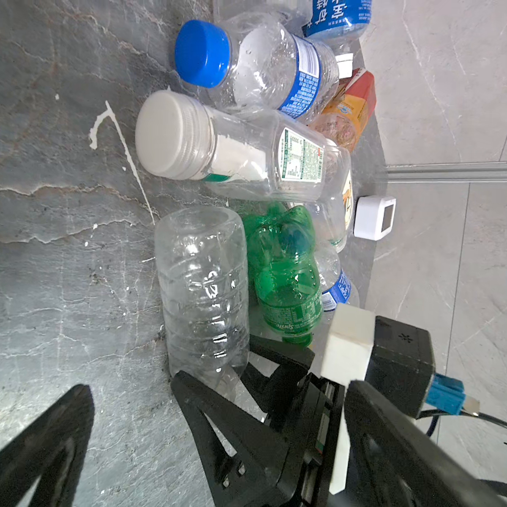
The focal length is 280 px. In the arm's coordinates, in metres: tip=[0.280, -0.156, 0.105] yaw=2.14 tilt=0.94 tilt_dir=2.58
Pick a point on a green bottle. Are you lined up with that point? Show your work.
Green bottle: pixel (287, 281)
Spot straight below the gripper: (81, 328)
Gap right in the picture ~ 0.147 m
Gap up in the picture ~ 0.003 m
Picture right, in the arm's axes = (cos(yaw), sin(yaw)) = (cos(2.14), sin(2.14)) = (-0.539, 0.842)
Picture up, in the arm's axes = (-sin(yaw), cos(yaw)) = (-0.842, -0.539)
Move = gap right * picture right + gap up * picture up = 0.147 * (-0.539, 0.842) + 0.003 * (-0.842, -0.539) = (-0.082, 0.122) m
Target = tip + move = (0.280, -0.156) + (-0.082, 0.122) = (0.198, -0.034) m
Distance to move = sqrt((-0.082)**2 + 0.122**2) = 0.147 m
Lined up (within 0.02 m)? 0.147 >= 0.02, so no
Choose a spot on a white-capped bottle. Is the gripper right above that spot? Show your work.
White-capped bottle: pixel (237, 153)
Spot straight below the gripper: (81, 328)
Gap right in the picture ~ 0.070 m
Gap up in the picture ~ 0.089 m
Picture right, in the arm's axes = (cos(yaw), sin(yaw)) = (cos(2.14), sin(2.14)) = (-0.539, 0.842)
Picture up, in the arm's axes = (-sin(yaw), cos(yaw)) = (-0.842, -0.539)
Move = gap right * picture right + gap up * picture up = 0.070 * (-0.539, 0.842) + 0.089 * (-0.842, -0.539) = (-0.113, 0.011) m
Target = tip + move = (0.280, -0.156) + (-0.113, 0.011) = (0.167, -0.145) m
Distance to move = sqrt((-0.113)**2 + 0.011**2) = 0.114 m
Lined up (within 0.02 m)? 0.114 >= 0.02, so no
